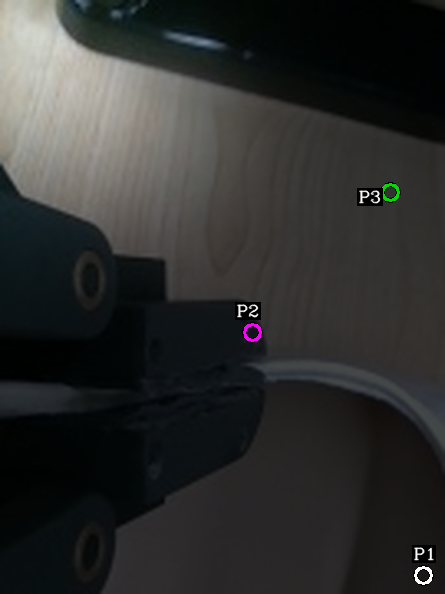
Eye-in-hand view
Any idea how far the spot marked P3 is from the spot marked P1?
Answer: Best guess: 4.0 inches.
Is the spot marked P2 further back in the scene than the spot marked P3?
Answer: No.
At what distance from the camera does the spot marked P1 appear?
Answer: 6.0 inches, roughly.
